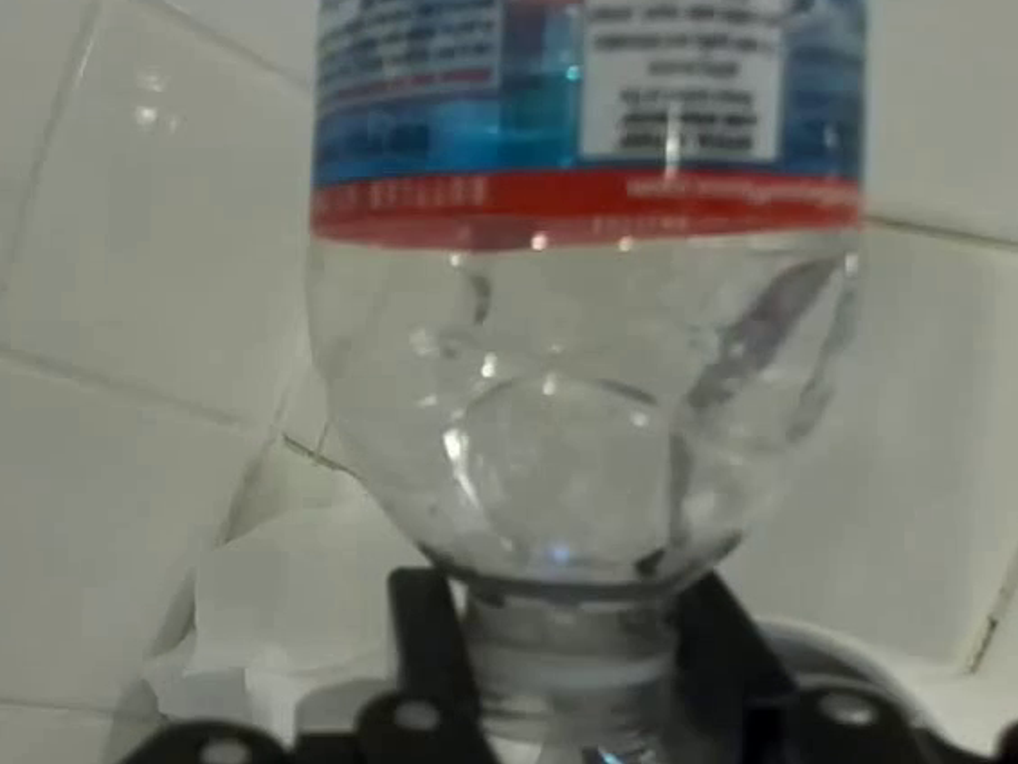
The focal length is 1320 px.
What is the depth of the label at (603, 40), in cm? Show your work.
Real span ≈ 5.7 cm
Edges: (319, 40), (863, 40)
Apparent span = 863 - 319 = 544 px
Distance from the camera = focal length · real span / apparent span = 1320 · 5.7 / 544 = 13.8 cm
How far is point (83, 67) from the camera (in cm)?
37.2
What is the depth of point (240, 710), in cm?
37.8
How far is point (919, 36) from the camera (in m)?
0.312
